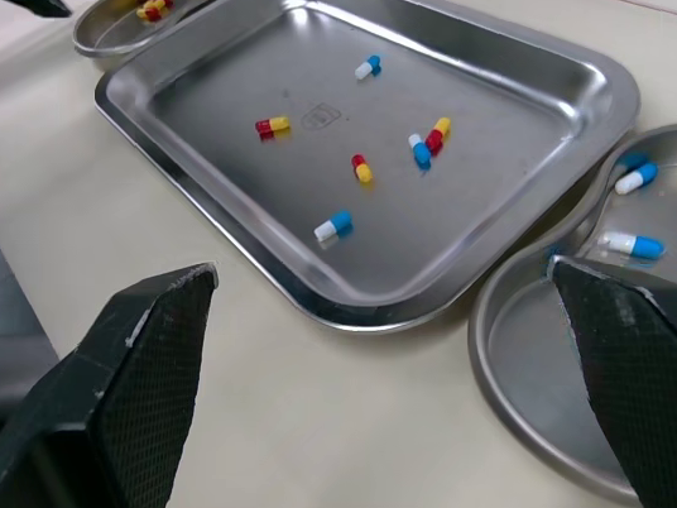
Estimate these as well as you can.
Pixel x=245, y=162 or pixel x=534, y=459, which one's closer?
pixel x=534, y=459
Between pixel x=114, y=156 and pixel x=662, y=423, what's closest to the camera?
pixel x=662, y=423
Give me the depth of pixel x=411, y=143. In millimetres, please.
274 mm
